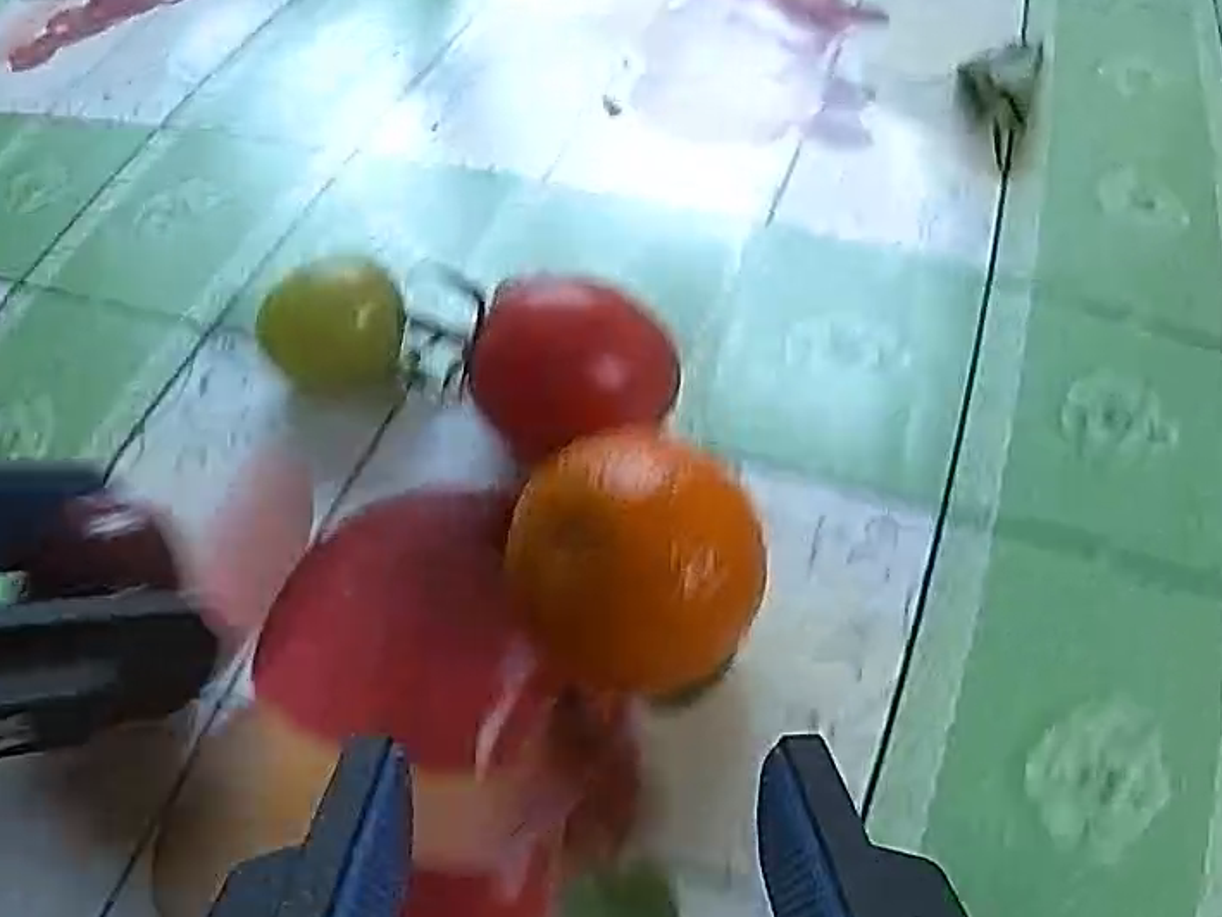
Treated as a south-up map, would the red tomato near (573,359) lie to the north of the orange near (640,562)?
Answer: no
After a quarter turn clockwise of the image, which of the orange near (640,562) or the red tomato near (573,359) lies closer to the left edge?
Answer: the orange
